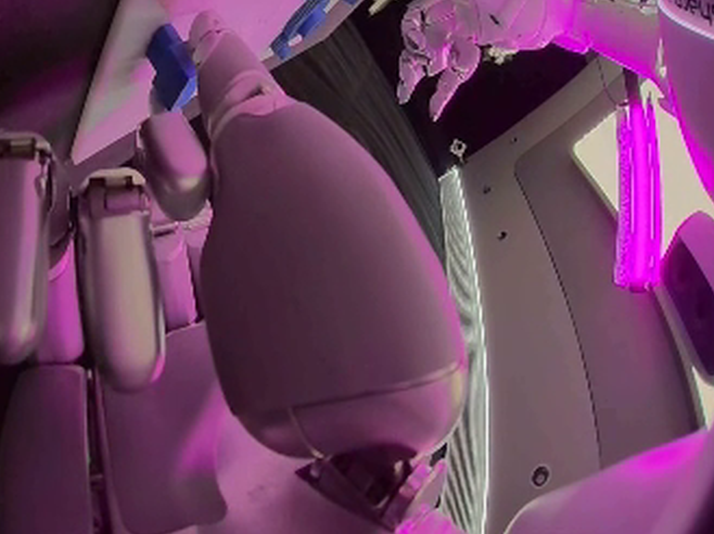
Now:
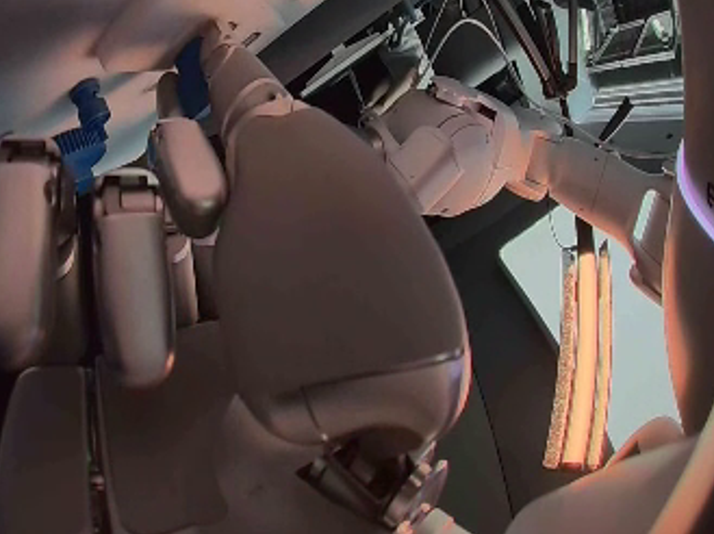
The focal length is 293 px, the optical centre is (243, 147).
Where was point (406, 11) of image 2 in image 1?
out of view
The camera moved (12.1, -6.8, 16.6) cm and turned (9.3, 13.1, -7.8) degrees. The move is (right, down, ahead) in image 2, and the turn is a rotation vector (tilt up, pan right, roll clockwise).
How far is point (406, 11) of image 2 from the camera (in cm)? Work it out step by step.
In image 1: out of view, so can't triangulate
Depth ≈ 116.3 cm
